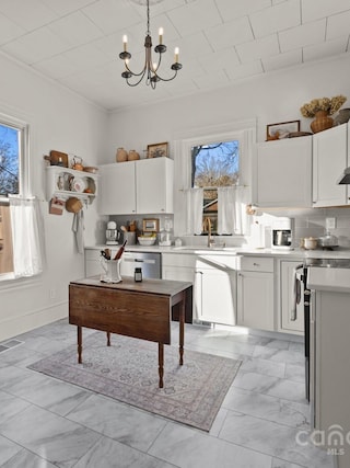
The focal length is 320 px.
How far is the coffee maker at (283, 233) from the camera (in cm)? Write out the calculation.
Opposite edges: (282, 217), (282, 249)
Physical size ≈ 36.4 cm
Size in the image = 249 - 217 = 32 px
Depth = focal length * physical size / size in the image = 320 * 36.4 / 32 = 364.0 cm
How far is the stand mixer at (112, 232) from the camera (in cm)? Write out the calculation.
Opposite edges: (111, 221), (111, 244)
Physical size ≈ 34.2 cm
Size in the image = 244 - 221 = 23 px
Depth = focal length * physical size / size in the image = 320 * 34.2 / 23 = 475.8 cm
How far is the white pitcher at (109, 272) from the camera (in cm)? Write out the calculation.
Opposite edges: (111, 259), (111, 283)
Physical size ≈ 19.8 cm
Size in the image = 283 - 259 = 24 px
Depth = focal length * physical size / size in the image = 320 * 19.8 / 24 = 264.0 cm
